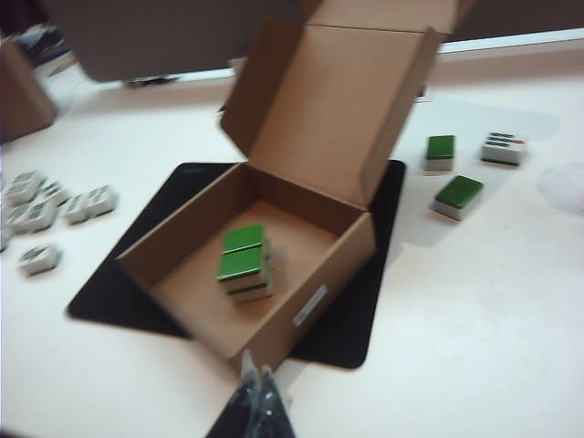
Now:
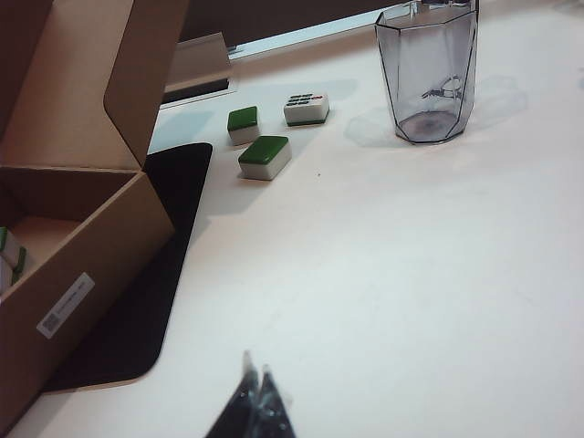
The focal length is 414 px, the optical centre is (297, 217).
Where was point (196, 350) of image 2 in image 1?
[393, 363]
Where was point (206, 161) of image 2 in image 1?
[400, 182]
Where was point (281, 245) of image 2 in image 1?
[465, 292]
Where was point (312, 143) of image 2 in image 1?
[504, 188]
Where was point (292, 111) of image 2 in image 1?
[490, 151]
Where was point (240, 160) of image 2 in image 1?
[437, 198]
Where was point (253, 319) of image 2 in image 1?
[437, 353]
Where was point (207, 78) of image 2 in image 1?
hidden
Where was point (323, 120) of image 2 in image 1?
[518, 164]
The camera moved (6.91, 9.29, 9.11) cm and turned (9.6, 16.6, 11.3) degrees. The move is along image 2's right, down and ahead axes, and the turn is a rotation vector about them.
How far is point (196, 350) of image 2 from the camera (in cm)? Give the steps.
In image 1: (393, 363)
Lens distortion: small
With the camera's turn undone = (393, 363) rotated by (-9.6, -16.6, -11.3) degrees = (309, 428)
Shift in x = 309 - 196 = 113 px
Pixels from centre = 309 - 297 = 12 px
Depth = (focal length × move right - pixels from centre × move ahead) / shift = (414 × 6.91 - 12 × 9.11) / 113 = (2860.74 - 109.32) / 113 = 2751.42 / 113 = 24.3 cm
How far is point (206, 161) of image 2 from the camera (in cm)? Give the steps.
In image 1: (400, 182)
Lens distortion: small
With the camera's turn undone = (400, 182) rotated by (-9.6, -16.6, -11.3) degrees = (277, 244)
Shift in y = 244 - 161 = 83 px
Pixels from centre = 244 - 217 = 27 px
Depth = (focal length × move down - pixels from centre × move ahead) / shift = (414 × 9.29 - 27 × 9.11) / 83 = (3846.06 - 245.97) / 83 = 3600.09 / 83 = 43.4 cm
